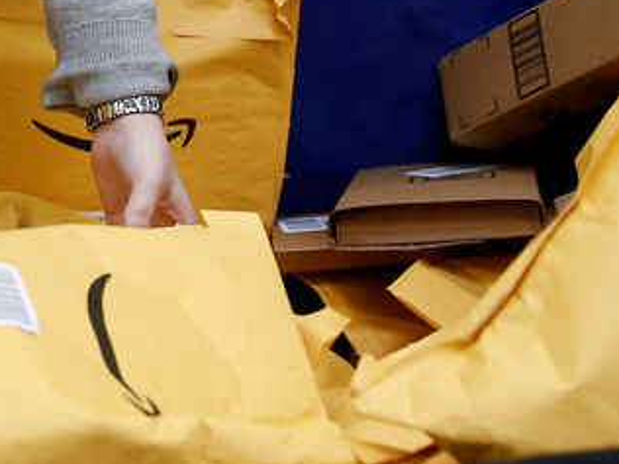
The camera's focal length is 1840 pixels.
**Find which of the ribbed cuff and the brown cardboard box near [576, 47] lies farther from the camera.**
The more distant is the brown cardboard box.

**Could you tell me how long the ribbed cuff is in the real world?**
Around 0.09 m long.

